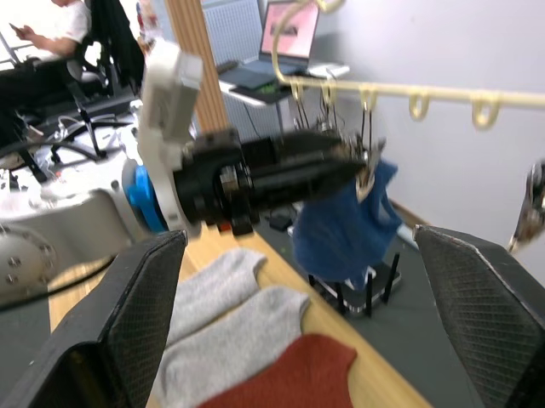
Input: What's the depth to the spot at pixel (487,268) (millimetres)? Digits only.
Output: 72
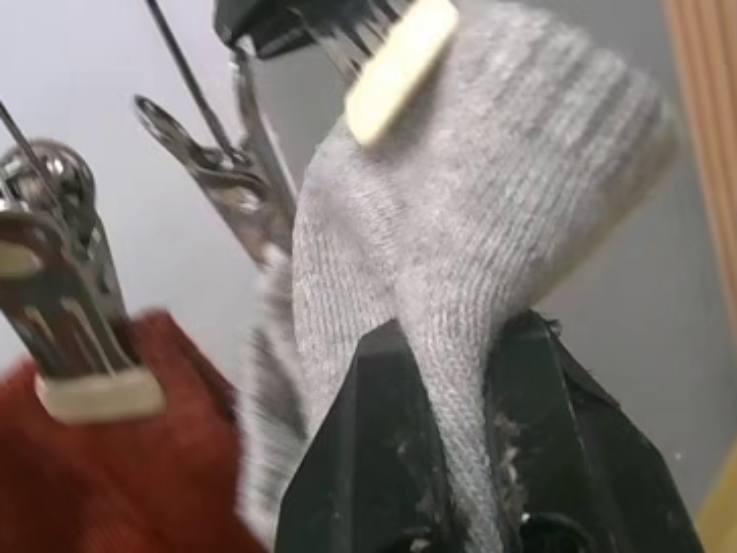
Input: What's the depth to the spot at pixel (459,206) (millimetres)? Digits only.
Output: 88
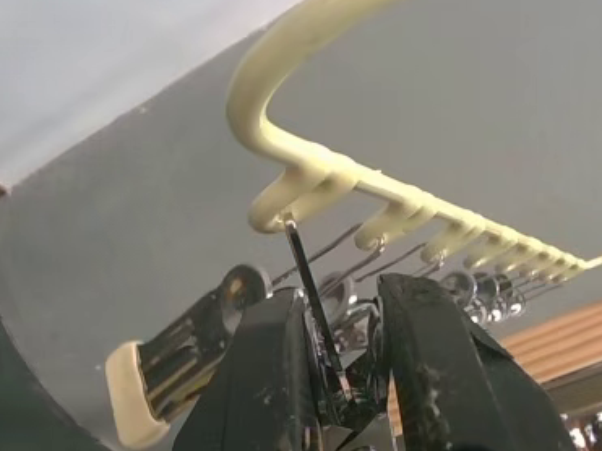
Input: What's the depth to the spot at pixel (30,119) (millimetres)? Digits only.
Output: 1049
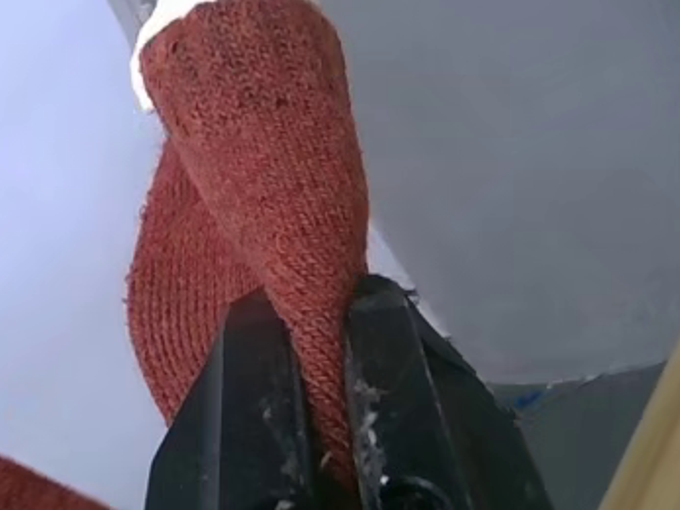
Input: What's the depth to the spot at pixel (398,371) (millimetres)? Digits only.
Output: 74
